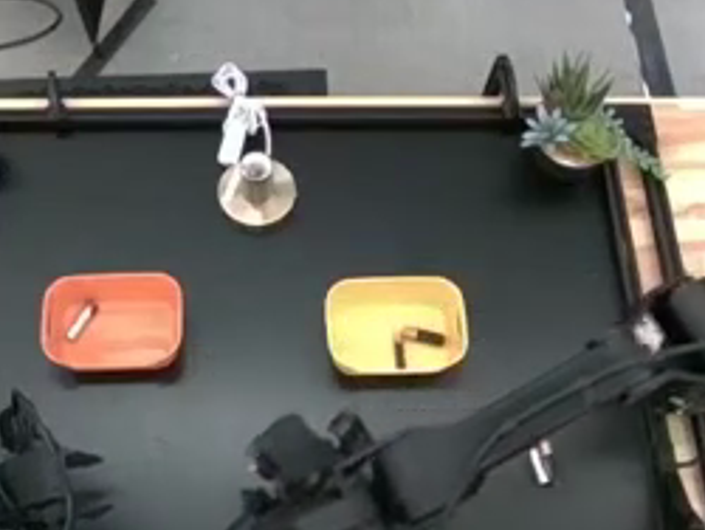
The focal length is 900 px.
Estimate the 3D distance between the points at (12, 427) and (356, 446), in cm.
33.7
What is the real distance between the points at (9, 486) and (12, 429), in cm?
7.2
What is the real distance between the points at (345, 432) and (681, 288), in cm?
33.2
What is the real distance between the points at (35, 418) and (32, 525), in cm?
10.1
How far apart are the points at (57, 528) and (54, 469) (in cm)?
7.7
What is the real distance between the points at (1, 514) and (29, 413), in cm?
10.4
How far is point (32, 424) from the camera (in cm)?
87.8
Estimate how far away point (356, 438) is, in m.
0.873
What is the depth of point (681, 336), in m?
0.687
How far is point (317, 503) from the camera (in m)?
0.719
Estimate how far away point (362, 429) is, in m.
0.878
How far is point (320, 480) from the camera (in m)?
0.800
